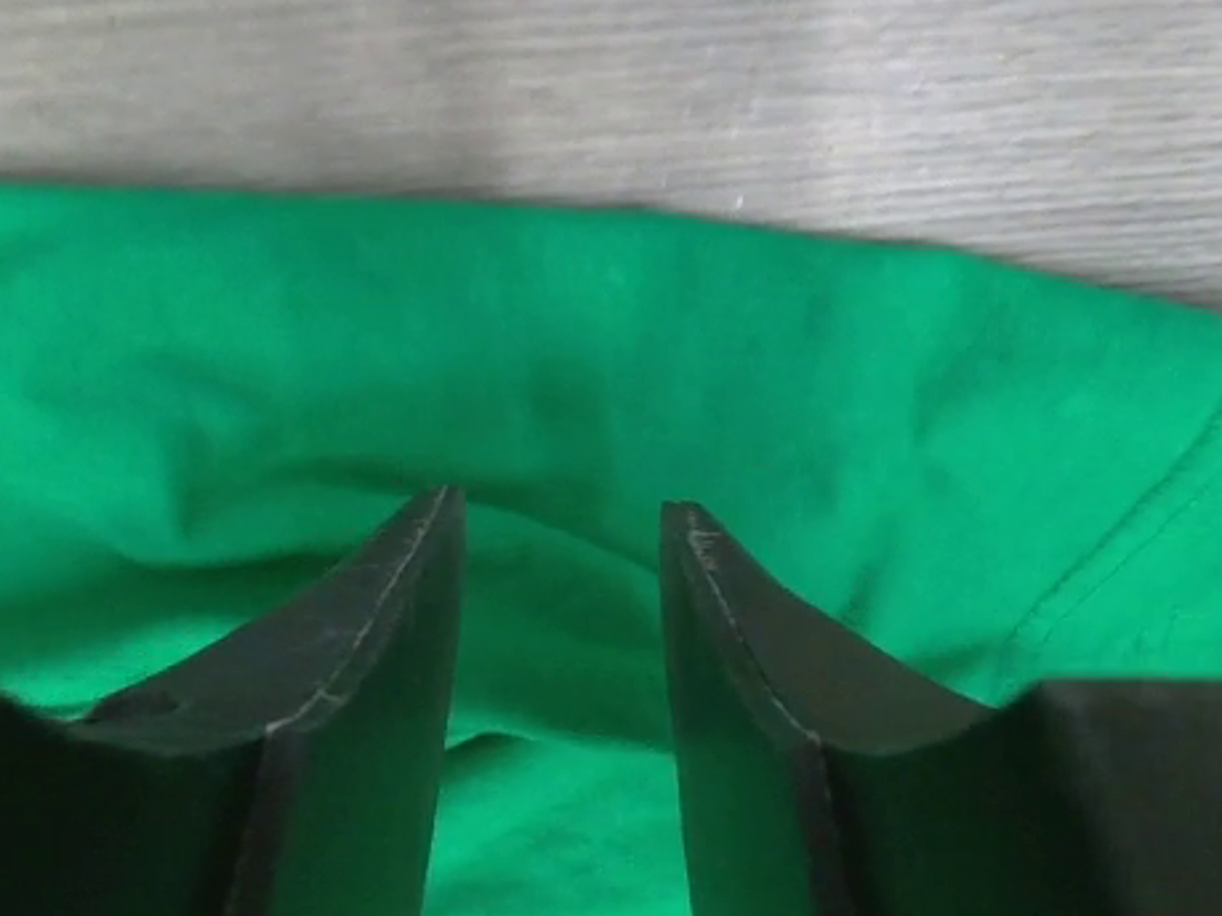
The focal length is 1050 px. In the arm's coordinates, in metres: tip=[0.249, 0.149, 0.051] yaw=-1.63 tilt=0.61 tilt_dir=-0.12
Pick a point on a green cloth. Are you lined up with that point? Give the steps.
Green cloth: at (49, 432)
Where the gripper would land, going straight down: (553, 460)
Error right in the image ≈ -0.082 m
Error up in the image ≈ 0.006 m
Image right, in the arm's axes = (cos(yaw), sin(yaw)) = (cos(-1.63), sin(-1.63)) = (-0.059, -0.998)
Image up, in the arm's axes = (-sin(yaw), cos(yaw)) = (0.998, -0.059)
Move = error right × image right + error up × image up = -0.082 × (-0.059, -0.998) + 0.006 × (0.998, -0.059) = (0.011, 0.081) m
Goal = tip + move = (0.249, 0.149) + (0.011, 0.081) = (0.260, 0.230) m
Distance to move = √(0.011² + 0.081²) = 0.082 m
Lined up (within 0.02 m)? 0.082 ≥ 0.02, so no
